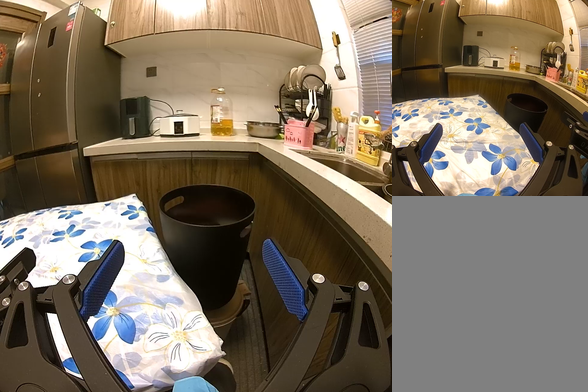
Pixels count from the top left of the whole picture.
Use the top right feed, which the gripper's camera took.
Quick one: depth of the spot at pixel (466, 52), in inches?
Roughly 44.4 inches.
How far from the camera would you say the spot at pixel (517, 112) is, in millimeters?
The spot at pixel (517, 112) sits about 378 millimeters away.
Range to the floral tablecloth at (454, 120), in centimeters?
Approximately 34.8 centimeters.
